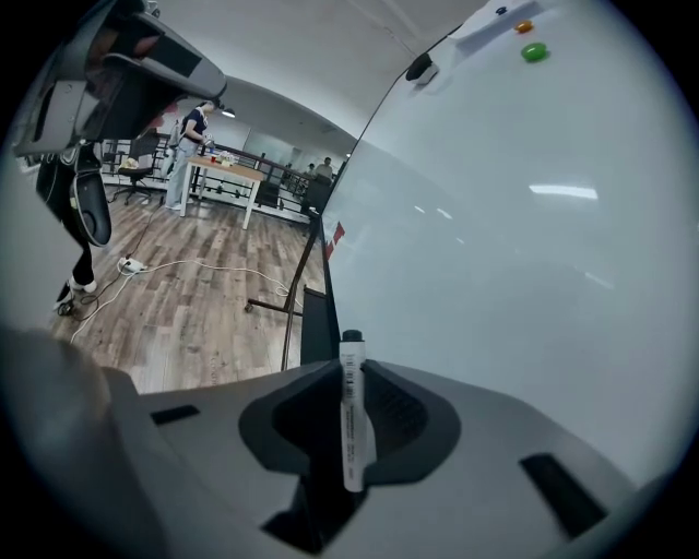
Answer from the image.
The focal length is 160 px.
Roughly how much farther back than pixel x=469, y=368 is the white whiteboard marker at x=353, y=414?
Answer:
0.023 meters
